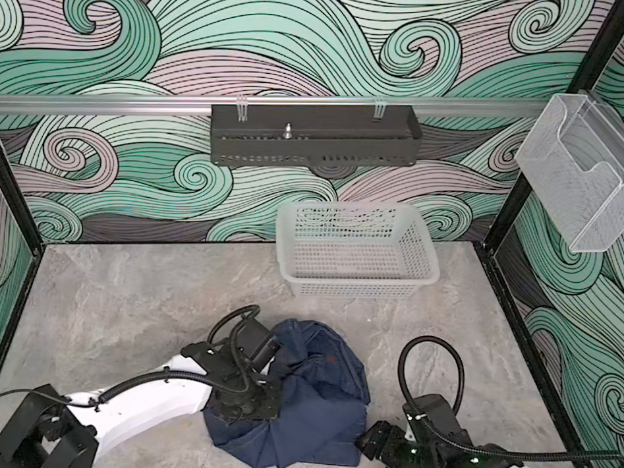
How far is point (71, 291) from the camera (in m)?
1.158
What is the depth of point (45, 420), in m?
0.488
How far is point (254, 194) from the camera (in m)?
1.187
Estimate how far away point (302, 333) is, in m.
0.898
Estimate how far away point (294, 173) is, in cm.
114.4
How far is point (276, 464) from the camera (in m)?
0.849
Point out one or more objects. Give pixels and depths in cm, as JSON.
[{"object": "white perforated plastic basket", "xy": [326, 248], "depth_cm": 123.9}]
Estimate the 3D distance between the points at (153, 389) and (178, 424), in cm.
41.8
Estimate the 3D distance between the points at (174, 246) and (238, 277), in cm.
20.3
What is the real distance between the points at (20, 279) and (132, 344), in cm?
38.7
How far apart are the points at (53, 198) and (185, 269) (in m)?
0.370
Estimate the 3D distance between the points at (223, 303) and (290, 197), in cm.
31.9
